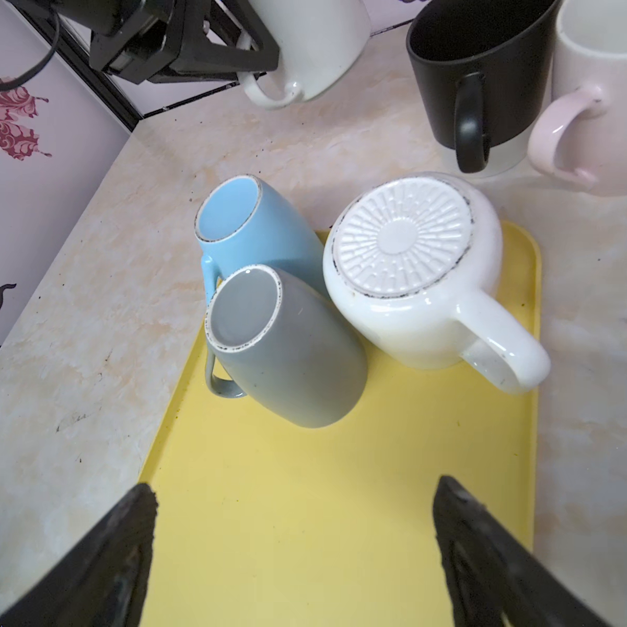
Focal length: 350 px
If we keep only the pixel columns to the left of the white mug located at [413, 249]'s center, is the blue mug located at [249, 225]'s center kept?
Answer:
yes
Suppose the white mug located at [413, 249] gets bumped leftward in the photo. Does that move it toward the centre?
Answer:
yes
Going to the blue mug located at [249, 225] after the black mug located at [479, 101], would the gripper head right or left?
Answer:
left
